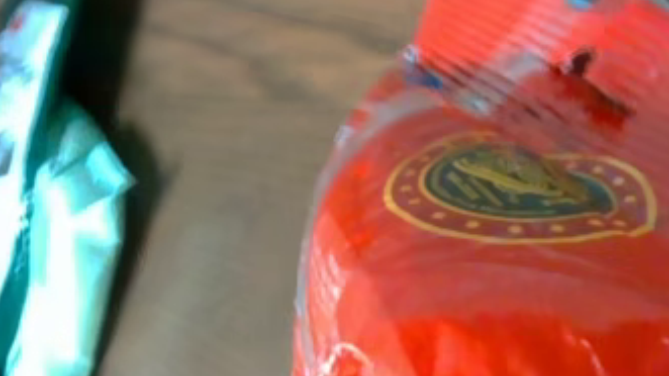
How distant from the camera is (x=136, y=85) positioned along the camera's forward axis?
25.7cm

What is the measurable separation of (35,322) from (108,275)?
3.5cm

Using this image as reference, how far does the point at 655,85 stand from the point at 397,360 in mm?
77

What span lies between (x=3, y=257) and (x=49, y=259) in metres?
0.028

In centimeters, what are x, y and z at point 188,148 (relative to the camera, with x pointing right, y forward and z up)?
(-4.9, 22.8, 1.3)

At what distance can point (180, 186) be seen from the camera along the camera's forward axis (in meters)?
0.230

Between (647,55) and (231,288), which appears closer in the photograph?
(647,55)

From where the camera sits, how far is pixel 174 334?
22.5cm

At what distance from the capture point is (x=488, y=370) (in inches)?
2.56

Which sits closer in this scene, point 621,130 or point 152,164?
point 621,130

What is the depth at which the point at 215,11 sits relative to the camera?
22.4 centimetres

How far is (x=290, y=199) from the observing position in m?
0.188

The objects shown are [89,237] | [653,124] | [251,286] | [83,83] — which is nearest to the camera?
[653,124]

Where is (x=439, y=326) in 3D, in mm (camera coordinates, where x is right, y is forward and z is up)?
(11, 68, -15)

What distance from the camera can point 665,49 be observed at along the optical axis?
0.374ft

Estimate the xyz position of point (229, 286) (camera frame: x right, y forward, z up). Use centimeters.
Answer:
(-3.2, 20.5, -3.1)

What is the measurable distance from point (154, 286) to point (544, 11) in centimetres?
16.6

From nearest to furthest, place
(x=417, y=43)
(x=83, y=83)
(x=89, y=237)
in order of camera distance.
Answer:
(x=417, y=43)
(x=89, y=237)
(x=83, y=83)

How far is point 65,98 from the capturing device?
0.861ft

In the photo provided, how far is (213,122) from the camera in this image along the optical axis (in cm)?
21.9

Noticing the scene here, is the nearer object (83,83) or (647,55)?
(647,55)

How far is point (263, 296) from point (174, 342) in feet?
0.168
